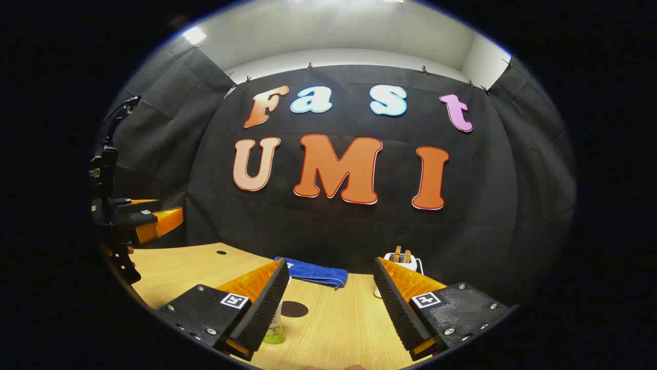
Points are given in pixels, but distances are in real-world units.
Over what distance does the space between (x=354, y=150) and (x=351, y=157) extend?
37 mm

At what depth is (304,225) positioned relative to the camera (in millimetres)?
689

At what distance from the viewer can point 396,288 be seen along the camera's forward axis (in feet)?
0.282

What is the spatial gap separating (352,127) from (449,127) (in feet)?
1.665

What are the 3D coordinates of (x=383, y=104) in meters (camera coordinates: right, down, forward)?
(0.269, -0.491, 0.699)

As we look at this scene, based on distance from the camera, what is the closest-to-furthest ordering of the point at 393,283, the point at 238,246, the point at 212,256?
the point at 393,283
the point at 212,256
the point at 238,246

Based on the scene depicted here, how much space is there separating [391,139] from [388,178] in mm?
202

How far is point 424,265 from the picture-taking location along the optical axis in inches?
22.71

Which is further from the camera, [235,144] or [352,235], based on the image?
[235,144]

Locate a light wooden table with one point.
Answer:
(339, 329)

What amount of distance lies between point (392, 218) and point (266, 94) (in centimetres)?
110.4

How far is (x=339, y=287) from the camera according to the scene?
0.522 m

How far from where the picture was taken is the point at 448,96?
1.971 feet

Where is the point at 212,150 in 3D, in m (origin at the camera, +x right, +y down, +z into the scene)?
(-0.765, -0.286, 0.831)

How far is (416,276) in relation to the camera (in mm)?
95

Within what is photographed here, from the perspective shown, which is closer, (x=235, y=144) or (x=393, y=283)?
(x=393, y=283)

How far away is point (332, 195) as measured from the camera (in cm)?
67.7

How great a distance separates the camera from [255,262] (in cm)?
63.4
